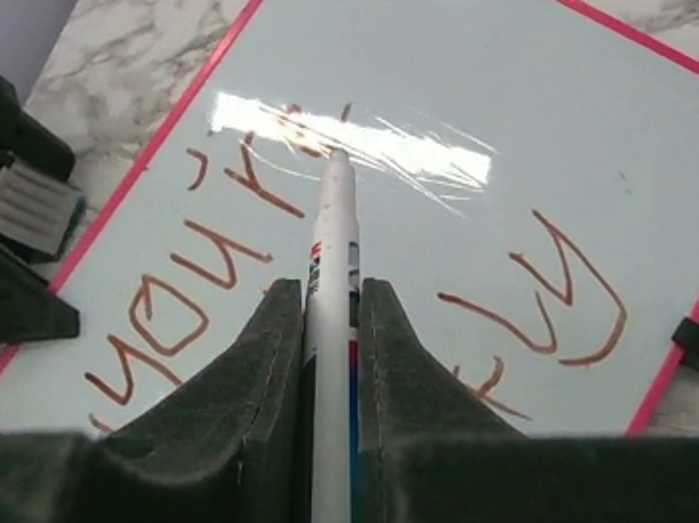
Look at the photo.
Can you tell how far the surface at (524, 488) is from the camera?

~0.037 metres

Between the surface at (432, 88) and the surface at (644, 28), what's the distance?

~0.184 metres

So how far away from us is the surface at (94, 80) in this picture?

~0.807 metres

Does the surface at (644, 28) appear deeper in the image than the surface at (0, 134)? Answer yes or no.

No

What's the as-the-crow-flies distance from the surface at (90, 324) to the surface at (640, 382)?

~0.263 metres

